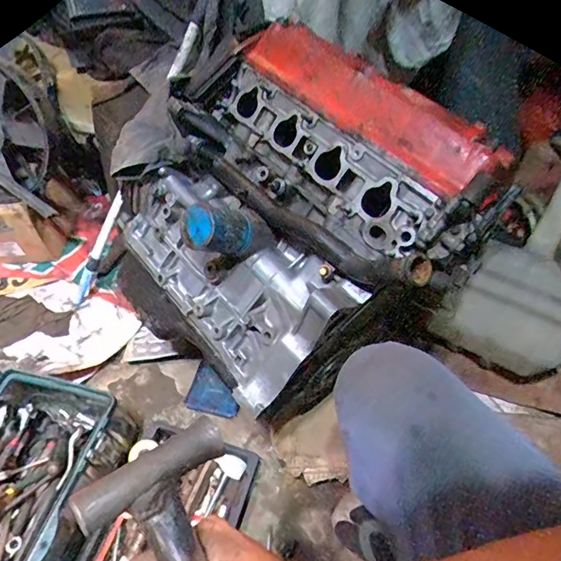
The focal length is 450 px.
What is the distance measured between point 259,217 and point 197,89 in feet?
0.787

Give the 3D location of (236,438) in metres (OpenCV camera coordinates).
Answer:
(-0.082, 0.295, 0.832)

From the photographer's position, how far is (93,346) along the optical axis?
95.3cm

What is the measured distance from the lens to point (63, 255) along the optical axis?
3.659ft

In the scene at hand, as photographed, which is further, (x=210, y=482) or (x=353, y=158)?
(x=210, y=482)

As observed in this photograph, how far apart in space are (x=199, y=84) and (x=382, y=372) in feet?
1.855

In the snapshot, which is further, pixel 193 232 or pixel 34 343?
pixel 34 343

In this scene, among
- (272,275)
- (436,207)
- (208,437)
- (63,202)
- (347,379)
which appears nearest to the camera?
(208,437)

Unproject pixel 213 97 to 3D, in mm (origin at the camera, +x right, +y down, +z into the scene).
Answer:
(-109, -295, 720)

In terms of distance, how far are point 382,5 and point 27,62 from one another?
0.788 meters

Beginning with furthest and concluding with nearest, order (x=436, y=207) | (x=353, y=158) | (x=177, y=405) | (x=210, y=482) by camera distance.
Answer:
(x=177, y=405) → (x=210, y=482) → (x=353, y=158) → (x=436, y=207)

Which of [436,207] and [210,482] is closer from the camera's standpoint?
[436,207]

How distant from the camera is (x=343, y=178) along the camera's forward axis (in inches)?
24.18

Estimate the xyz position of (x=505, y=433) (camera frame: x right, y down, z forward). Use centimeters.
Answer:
(19.8, 13.4, 39.1)

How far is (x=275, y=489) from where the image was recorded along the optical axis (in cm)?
76.5

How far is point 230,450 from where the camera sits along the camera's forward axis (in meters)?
0.783

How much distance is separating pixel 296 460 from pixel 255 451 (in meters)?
0.106

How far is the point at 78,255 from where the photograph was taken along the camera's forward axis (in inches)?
44.10

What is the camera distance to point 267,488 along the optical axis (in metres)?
0.771

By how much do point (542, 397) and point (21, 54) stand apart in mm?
1276

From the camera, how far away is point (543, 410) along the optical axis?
79.0 cm

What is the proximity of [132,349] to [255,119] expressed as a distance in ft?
1.787

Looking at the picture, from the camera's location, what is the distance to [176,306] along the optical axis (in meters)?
0.736
